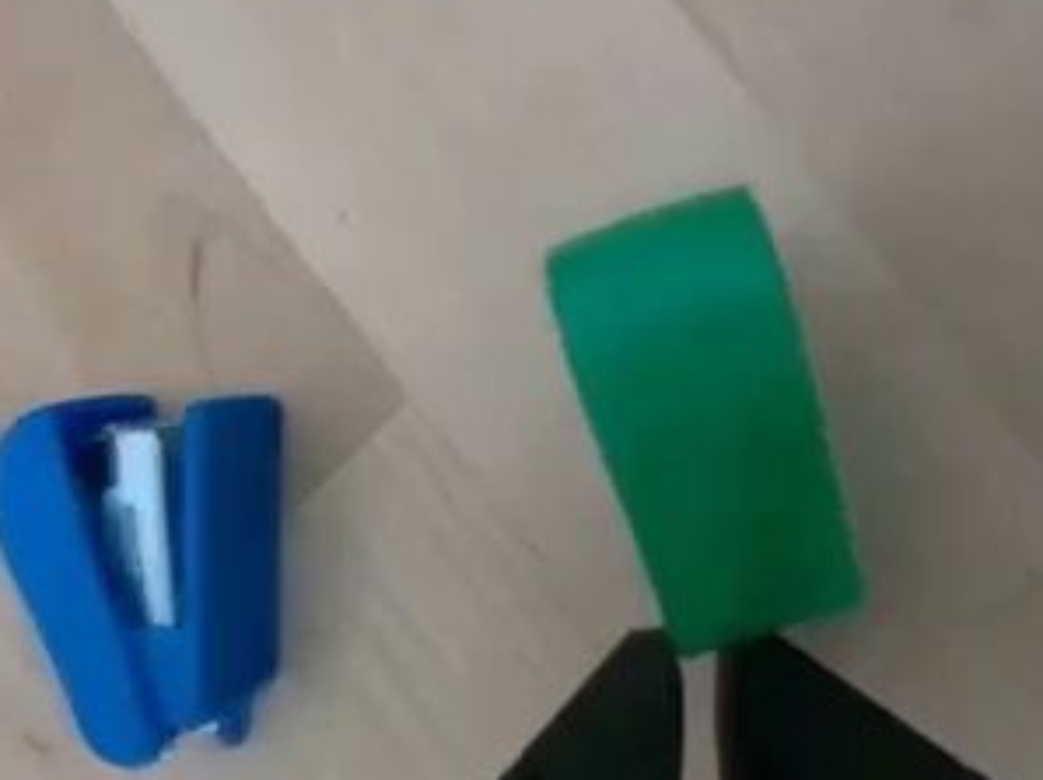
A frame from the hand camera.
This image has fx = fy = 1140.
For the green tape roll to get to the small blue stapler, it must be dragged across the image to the left.
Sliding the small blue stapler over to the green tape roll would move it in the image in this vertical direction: up.
